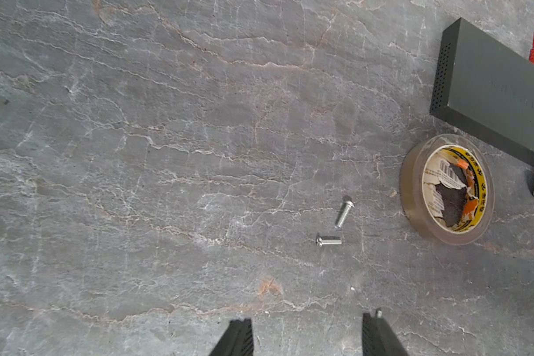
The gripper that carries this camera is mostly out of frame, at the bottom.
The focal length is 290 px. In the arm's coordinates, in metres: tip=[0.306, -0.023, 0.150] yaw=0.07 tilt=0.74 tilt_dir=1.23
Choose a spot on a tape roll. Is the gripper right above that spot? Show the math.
Tape roll: pixel (449, 145)
Going straight down, the gripper lands at: (240, 278)
Gap right in the picture: about 0.194 m
Gap up in the picture: about 0.109 m
Picture right, in the arm's axes = (cos(yaw), sin(yaw)) = (cos(0.07), sin(0.07)) = (0.998, 0.070)
Picture up, in the arm's axes = (-sin(yaw), cos(yaw)) = (-0.070, 0.998)
Move = gap right * picture right + gap up * picture up = 0.194 * (0.998, 0.070) + 0.109 * (-0.070, 0.998) = (0.186, 0.122) m
Target = tip + move = (0.306, -0.023) + (0.186, 0.122) = (0.492, 0.099) m
Distance to move = sqrt(0.186^2 + 0.122^2) = 0.222 m
Lined up (within 0.02 m)? 0.222 >= 0.02, so no
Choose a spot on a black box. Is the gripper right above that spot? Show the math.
Black box: pixel (496, 96)
Going straight down, the gripper lands at: (240, 278)
Gap right in the picture: about 0.258 m
Gap up in the picture: about 0.163 m
Picture right, in the arm's axes = (cos(yaw), sin(yaw)) = (cos(0.07), sin(0.07)) = (0.998, 0.070)
Picture up, in the arm's axes = (-sin(yaw), cos(yaw)) = (-0.070, 0.998)
Move = gap right * picture right + gap up * picture up = 0.258 * (0.998, 0.070) + 0.163 * (-0.070, 0.998) = (0.246, 0.181) m
Target = tip + move = (0.306, -0.023) + (0.246, 0.181) = (0.552, 0.158) m
Distance to move = sqrt(0.246^2 + 0.181^2) = 0.305 m
Lined up (within 0.02 m)? 0.305 >= 0.02, so no
